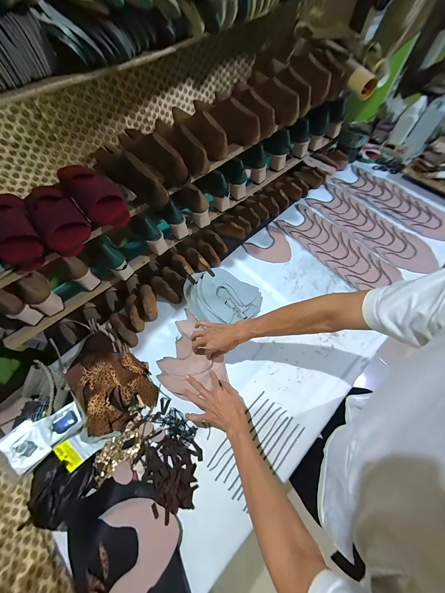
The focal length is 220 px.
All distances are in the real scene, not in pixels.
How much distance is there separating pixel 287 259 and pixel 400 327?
0.574 metres

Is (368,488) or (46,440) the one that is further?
(46,440)

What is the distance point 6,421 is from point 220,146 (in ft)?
3.023

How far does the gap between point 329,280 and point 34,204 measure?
872mm

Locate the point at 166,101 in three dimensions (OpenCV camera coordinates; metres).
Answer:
(-0.188, -0.656, 0.740)

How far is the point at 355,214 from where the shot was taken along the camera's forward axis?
0.909 m

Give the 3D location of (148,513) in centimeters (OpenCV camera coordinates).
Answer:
(-17.2, 50.9, 51.4)

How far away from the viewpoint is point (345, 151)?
3.285 ft

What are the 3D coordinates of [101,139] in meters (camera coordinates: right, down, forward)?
(-0.384, -0.500, 0.697)

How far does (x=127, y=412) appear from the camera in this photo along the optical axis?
0.590 m

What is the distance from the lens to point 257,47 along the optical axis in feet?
2.568

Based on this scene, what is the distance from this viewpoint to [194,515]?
522 mm

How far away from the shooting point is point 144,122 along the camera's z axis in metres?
0.747

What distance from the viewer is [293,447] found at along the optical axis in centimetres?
57.4

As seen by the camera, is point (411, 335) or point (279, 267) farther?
point (279, 267)

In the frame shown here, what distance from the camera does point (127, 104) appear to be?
681 mm

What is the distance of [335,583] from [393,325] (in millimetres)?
293

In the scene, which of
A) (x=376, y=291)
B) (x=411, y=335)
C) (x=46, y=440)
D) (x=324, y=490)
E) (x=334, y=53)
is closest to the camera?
(x=411, y=335)

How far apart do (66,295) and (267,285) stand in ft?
3.028

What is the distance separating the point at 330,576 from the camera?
0.772 ft

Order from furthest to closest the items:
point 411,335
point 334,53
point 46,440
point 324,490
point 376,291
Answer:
point 334,53 → point 46,440 → point 324,490 → point 376,291 → point 411,335

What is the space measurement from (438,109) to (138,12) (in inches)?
48.88

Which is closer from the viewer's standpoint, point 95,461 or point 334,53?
point 95,461
